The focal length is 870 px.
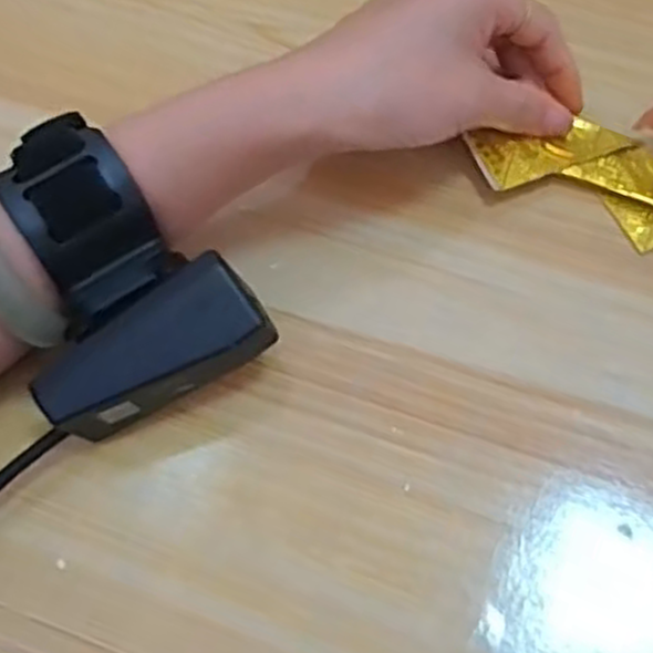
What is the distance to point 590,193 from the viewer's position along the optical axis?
1.051 feet

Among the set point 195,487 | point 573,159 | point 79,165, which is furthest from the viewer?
point 573,159

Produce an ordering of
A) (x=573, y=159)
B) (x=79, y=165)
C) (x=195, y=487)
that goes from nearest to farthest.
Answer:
(x=79, y=165) → (x=195, y=487) → (x=573, y=159)

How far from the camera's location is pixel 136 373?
0.892 ft

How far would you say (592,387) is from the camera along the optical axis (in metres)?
0.293

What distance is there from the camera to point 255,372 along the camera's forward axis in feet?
0.998

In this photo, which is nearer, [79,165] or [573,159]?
[79,165]

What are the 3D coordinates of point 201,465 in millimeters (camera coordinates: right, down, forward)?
(-39, 44, 293)

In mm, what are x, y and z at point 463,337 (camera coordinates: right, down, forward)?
(49, 3, 308)

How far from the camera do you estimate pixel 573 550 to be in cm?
27.2

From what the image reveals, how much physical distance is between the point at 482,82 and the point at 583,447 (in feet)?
0.420

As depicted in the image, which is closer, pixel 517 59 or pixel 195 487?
pixel 195 487

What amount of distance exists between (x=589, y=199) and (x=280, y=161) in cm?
12.4

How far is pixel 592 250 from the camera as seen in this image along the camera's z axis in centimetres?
31.4

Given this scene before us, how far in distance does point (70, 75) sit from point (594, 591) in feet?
0.950

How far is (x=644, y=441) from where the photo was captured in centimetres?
28.4

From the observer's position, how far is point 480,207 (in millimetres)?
324

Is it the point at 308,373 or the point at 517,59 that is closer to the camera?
the point at 308,373

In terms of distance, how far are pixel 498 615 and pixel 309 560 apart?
0.195 feet

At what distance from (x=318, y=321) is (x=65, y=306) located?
84 millimetres

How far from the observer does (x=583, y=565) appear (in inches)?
10.64

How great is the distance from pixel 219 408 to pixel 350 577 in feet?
0.228

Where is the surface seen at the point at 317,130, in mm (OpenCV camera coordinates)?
(-2, -62, 270)
